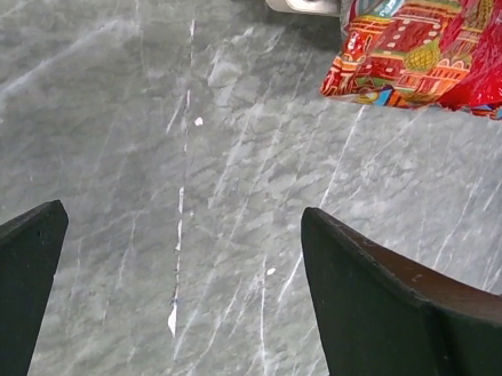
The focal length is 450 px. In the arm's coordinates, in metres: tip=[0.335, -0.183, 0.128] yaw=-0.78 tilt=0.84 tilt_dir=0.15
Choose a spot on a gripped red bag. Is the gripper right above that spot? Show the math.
Gripped red bag: pixel (476, 49)
Going straight down, the gripper lands at: (73, 150)
Error right in the image ≈ 0.186 m
Error up in the image ≈ 0.056 m
Image right, in the arm's axes = (cos(yaw), sin(yaw)) = (cos(-0.78), sin(-0.78)) = (0.711, -0.703)
Image up, in the arm's axes = (-sin(yaw), cos(yaw)) = (0.703, 0.711)
Move = error right * image right + error up * image up = 0.186 * (0.711, -0.703) + 0.056 * (0.703, 0.711) = (0.172, -0.091) m
New position = tip + move = (0.335, -0.183) + (0.172, -0.091) = (0.507, -0.274) m
Distance to move = sqrt(0.172^2 + (-0.091)^2) = 0.195 m
Lined up (within 0.02 m)? 0.195 >= 0.02, so no
